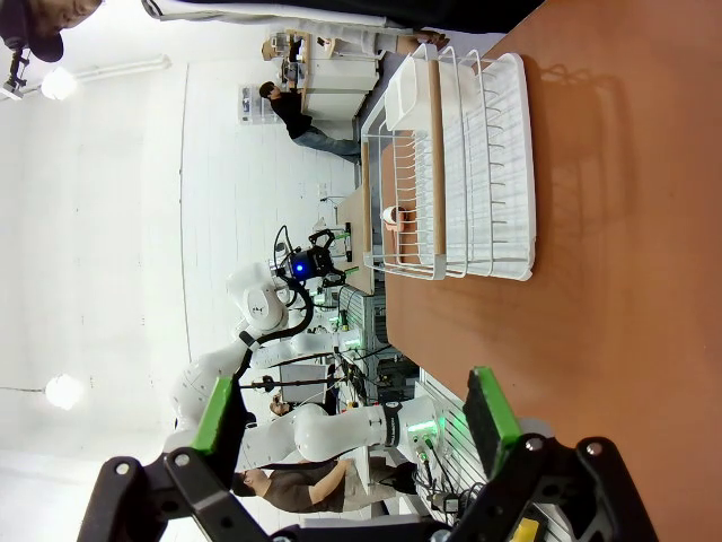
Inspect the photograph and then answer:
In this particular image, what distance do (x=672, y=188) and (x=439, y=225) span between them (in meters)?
0.266

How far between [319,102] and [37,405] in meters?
3.700

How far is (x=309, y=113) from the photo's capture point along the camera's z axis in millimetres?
3386

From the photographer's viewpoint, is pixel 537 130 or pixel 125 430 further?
pixel 125 430

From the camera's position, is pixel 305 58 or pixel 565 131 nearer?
pixel 565 131

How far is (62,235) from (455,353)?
337.9cm

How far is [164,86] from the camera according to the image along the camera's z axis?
3.008 m

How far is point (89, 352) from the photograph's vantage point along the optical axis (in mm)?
2834

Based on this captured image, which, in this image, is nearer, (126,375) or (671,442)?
(671,442)

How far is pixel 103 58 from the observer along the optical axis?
2.770 meters

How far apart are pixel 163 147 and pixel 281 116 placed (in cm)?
103.0

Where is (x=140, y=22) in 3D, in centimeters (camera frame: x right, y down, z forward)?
(-181.3, -210.3, 252.1)

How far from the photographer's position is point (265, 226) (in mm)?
3204

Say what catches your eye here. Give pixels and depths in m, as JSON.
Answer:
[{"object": "dish rack", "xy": [464, 169], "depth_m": 0.695}]

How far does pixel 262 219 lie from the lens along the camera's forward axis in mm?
3198

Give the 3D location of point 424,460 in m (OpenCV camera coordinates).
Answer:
(0.172, 0.494, 1.033)

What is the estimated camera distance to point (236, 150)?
10.323 feet

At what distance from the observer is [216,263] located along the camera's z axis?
3.104 metres
